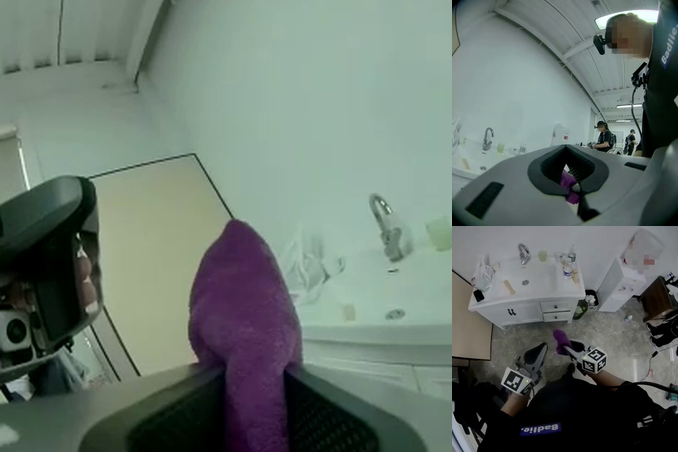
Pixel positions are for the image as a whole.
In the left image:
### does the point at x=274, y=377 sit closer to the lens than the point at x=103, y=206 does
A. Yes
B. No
A

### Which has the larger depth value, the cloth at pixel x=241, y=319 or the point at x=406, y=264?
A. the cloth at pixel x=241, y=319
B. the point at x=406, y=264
B

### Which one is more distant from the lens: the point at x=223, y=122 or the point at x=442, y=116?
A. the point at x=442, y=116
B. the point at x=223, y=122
B

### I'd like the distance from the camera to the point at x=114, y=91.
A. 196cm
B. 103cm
A

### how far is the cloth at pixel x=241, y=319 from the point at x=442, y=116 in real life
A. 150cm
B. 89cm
B

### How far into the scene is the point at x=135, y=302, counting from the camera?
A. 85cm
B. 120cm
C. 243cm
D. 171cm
B

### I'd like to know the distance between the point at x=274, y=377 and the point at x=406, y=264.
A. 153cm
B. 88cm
B

